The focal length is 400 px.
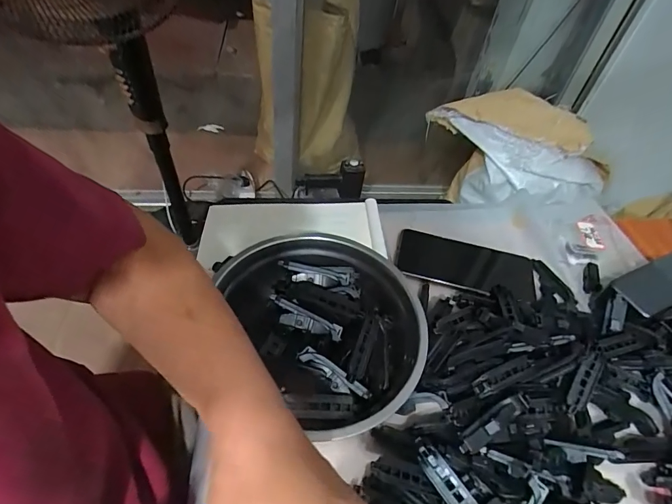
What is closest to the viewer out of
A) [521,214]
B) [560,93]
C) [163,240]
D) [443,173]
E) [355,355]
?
[163,240]

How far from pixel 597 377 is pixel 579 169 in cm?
78.0

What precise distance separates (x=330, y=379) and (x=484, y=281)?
0.274 metres

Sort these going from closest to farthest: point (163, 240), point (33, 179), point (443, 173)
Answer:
1. point (33, 179)
2. point (163, 240)
3. point (443, 173)

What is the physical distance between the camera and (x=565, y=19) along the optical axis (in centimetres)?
108.5

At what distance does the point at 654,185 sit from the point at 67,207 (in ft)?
5.438

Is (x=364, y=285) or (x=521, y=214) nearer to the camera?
(x=364, y=285)

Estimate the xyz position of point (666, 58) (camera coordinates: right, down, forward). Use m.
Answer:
(0.857, -0.502, 1.037)

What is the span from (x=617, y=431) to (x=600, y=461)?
38 mm

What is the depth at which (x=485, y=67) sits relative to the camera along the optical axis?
1248mm

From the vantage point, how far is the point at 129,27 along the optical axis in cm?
62.1

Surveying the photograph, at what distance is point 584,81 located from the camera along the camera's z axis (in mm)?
1085

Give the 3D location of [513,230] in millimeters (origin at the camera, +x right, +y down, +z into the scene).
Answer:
(247, -30, 556)

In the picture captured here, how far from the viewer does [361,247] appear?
16.60 inches

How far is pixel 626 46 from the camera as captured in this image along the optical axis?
39.63 inches

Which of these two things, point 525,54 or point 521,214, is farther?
point 525,54

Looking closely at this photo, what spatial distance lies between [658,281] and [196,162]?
163.1 cm

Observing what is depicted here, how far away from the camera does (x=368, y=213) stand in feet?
1.711

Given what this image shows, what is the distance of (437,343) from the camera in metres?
0.399

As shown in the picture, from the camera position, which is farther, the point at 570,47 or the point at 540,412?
the point at 570,47

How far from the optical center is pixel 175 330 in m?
0.241

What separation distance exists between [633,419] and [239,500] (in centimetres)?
39.1

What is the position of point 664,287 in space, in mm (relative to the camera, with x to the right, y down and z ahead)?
(362, 39, 440)
